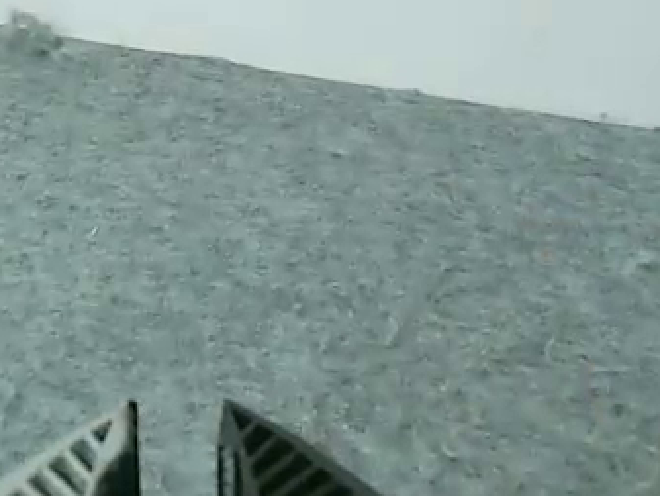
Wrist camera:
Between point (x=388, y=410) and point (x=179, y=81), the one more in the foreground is point (x=388, y=410).
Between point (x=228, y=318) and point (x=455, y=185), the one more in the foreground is point (x=228, y=318).
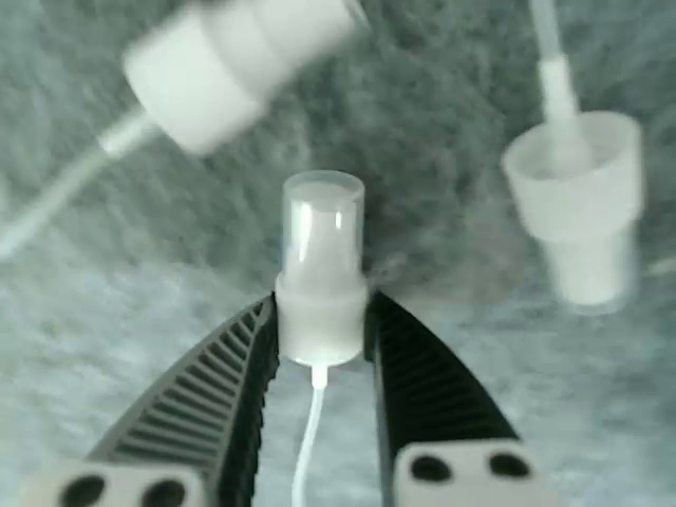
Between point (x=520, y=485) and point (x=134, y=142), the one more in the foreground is point (x=520, y=485).
